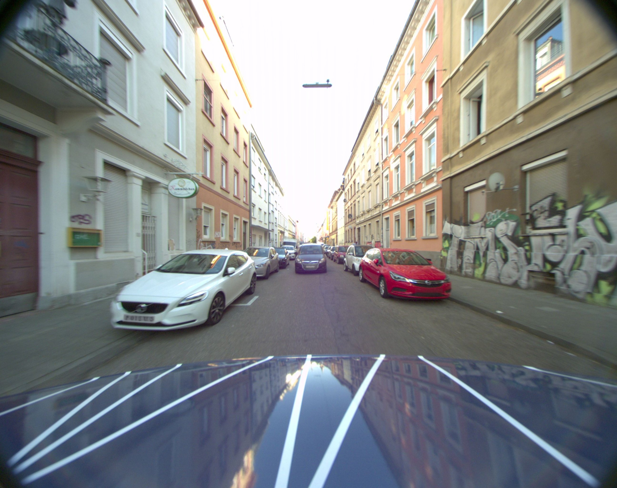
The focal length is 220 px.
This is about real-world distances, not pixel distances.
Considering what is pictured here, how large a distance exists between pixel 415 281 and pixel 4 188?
9042 mm

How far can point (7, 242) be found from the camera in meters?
4.26

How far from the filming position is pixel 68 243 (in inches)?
198

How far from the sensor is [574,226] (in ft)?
16.8

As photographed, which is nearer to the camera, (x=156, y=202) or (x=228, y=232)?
(x=156, y=202)

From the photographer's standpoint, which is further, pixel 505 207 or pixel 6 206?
pixel 505 207

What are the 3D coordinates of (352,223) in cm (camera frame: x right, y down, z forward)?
(650, -349, 3271)

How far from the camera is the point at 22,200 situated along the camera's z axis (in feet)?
14.8

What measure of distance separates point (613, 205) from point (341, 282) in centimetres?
747

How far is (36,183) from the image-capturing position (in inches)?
182

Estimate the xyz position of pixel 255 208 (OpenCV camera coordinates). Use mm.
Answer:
(-5549, -3801, 22000)

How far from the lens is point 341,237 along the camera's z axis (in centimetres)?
4587

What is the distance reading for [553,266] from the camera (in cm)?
555

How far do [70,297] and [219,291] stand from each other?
3.71 meters

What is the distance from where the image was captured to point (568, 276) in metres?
5.18

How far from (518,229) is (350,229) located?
28545 millimetres

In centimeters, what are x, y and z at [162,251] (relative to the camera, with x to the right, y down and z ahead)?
(-558, 21, 821)

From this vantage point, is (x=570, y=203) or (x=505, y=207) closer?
(x=570, y=203)

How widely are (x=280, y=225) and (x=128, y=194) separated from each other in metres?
32.5

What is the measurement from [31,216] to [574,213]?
12.2m

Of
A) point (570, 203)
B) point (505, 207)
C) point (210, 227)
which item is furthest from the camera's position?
point (210, 227)

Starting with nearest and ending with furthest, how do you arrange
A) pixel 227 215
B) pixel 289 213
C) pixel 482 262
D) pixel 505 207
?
pixel 505 207 < pixel 482 262 < pixel 227 215 < pixel 289 213

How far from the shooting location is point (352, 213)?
3281 centimetres
